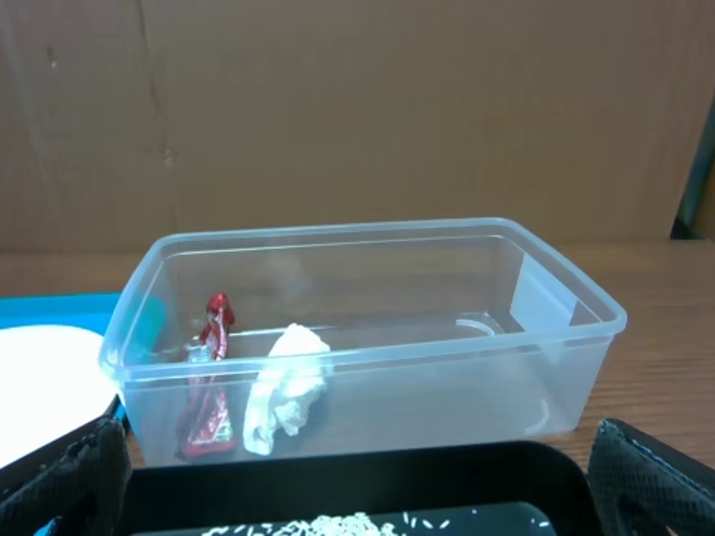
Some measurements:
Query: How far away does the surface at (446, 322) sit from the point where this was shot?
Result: 47.5 cm.
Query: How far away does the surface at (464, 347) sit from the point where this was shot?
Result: 28.2 cm.
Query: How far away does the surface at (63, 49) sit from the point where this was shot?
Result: 51.2 cm.
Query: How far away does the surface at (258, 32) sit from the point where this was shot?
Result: 52.4 cm.
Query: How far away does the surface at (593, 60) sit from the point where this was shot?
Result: 57.2 cm.
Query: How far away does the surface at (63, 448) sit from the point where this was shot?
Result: 7.7 cm.
